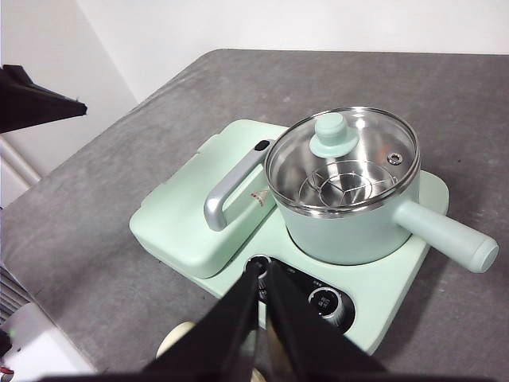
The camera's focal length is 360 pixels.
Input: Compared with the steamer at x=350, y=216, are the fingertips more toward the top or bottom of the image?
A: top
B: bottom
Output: B: bottom
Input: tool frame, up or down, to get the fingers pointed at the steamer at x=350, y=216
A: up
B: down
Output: B: down
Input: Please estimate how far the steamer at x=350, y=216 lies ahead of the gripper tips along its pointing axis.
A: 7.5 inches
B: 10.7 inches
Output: A: 7.5 inches
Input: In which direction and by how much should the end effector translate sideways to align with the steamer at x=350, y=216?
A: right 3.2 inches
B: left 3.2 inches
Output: A: right 3.2 inches
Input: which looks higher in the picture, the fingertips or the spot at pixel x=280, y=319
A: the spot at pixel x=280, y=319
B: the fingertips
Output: B: the fingertips
